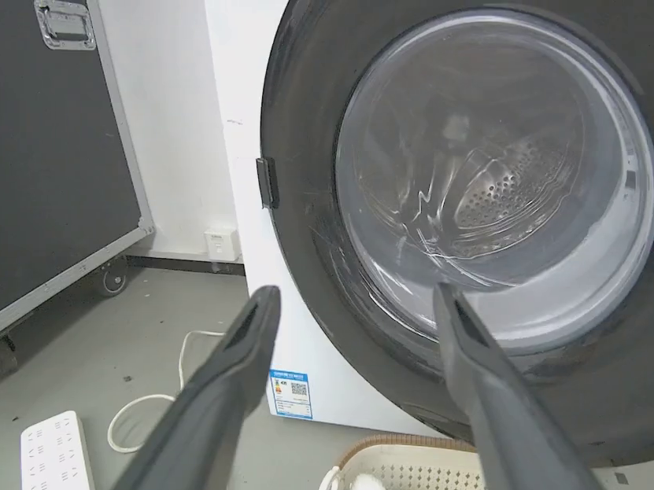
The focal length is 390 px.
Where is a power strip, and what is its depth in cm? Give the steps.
Position in the image: (57, 480)
Edges: (21, 486), (90, 472)
Apparent size = sqrt((90 - 21)**2 + (486 - 472)**2) = 70 px
Actual size ~ 10.9 cm
Depth = focal length * actual size / apparent size = 390 * 10.9 / 70 = 60.7 cm
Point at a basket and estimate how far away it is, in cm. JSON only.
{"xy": [423, 466], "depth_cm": 52.3}
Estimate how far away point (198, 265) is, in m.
1.287
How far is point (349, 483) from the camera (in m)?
0.490
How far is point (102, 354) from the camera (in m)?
0.927
